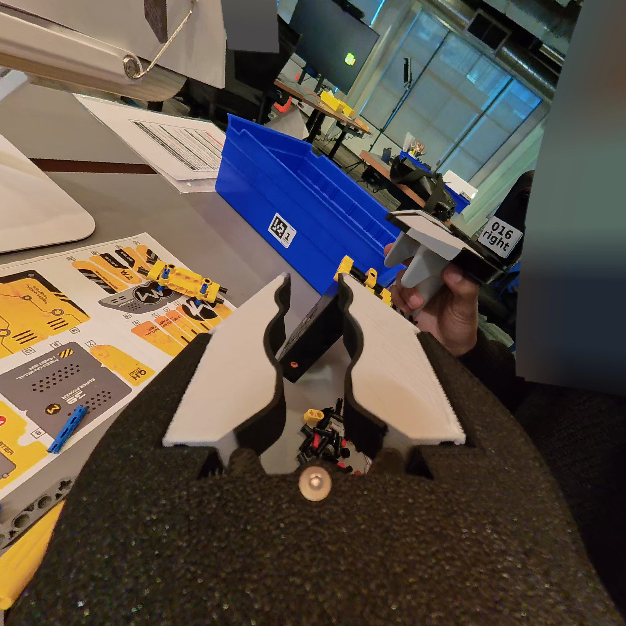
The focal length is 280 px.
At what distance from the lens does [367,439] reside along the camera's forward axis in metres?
0.073

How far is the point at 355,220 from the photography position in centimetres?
51.5

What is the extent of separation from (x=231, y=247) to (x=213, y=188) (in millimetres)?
138

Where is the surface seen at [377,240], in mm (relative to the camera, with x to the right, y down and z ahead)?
(119, -134, 506)

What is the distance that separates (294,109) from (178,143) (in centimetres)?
287.5

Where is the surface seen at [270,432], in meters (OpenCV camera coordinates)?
(-0.011, 0.031, 0.074)

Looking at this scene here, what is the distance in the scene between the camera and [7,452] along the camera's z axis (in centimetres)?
13.9

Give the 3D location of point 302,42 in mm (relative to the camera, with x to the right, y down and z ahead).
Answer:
(-181, -4638, 4648)

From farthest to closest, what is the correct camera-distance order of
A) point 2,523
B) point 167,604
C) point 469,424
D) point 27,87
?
point 27,87 > point 2,523 > point 469,424 > point 167,604

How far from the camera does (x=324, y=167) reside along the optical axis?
0.517m

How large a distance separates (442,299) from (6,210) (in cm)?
38.7

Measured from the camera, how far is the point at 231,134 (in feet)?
1.182

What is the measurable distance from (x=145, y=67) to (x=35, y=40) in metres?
0.077

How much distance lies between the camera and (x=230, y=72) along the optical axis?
1.576 meters

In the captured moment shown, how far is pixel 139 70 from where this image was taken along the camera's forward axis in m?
0.169

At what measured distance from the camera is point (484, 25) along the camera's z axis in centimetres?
437.5

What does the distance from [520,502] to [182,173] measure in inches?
18.73

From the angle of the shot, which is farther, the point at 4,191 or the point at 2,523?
the point at 4,191

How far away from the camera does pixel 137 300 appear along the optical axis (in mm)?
229

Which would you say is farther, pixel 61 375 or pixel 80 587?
pixel 61 375

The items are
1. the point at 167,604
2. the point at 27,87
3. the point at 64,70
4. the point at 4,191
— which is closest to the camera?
the point at 167,604

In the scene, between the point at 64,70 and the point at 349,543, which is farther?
the point at 64,70

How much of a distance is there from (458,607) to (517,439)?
37 millimetres
